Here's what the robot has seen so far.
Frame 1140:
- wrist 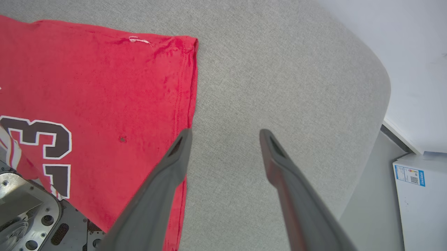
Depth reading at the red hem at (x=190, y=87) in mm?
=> 238 millimetres
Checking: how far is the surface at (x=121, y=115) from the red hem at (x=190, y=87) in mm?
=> 99 millimetres
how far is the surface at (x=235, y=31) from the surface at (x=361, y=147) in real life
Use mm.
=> 319 millimetres
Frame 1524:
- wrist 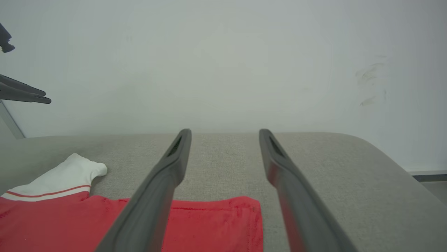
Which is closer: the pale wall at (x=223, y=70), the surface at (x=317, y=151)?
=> The surface at (x=317, y=151)
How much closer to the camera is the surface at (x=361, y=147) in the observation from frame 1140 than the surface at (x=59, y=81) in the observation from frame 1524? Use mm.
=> 293 millimetres
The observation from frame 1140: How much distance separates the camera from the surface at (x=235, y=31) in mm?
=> 263 millimetres
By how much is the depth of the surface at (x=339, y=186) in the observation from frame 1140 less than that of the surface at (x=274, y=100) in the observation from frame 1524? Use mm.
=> 255 millimetres
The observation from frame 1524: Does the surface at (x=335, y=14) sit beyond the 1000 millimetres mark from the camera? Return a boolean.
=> False
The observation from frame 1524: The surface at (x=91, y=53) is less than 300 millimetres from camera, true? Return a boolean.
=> False
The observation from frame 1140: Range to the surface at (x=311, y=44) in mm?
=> 297 millimetres
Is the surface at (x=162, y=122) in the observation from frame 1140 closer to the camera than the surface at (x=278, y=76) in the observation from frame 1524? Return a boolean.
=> True
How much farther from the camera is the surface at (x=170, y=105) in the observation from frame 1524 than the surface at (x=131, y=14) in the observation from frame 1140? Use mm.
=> 378 millimetres
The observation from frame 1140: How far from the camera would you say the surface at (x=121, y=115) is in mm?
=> 224 millimetres
